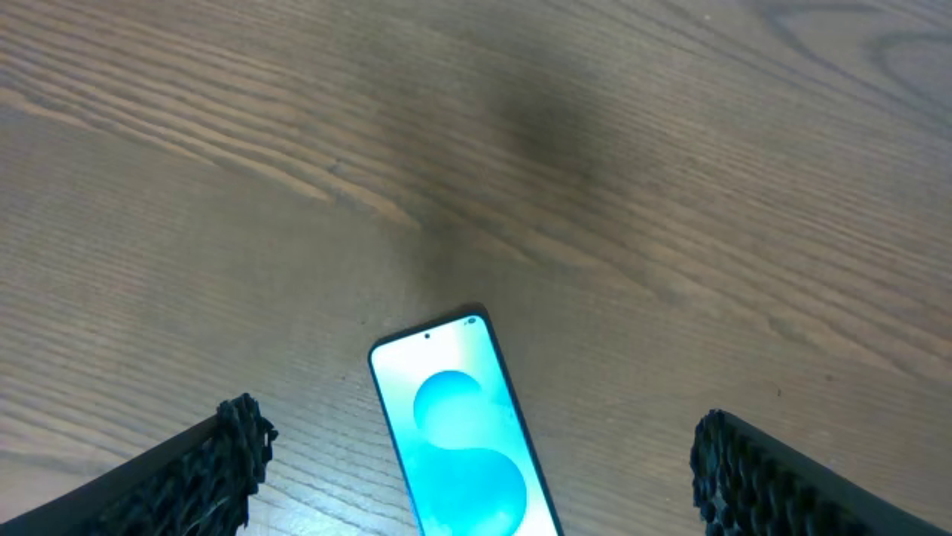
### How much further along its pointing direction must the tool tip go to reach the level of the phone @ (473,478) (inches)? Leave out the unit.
4.9

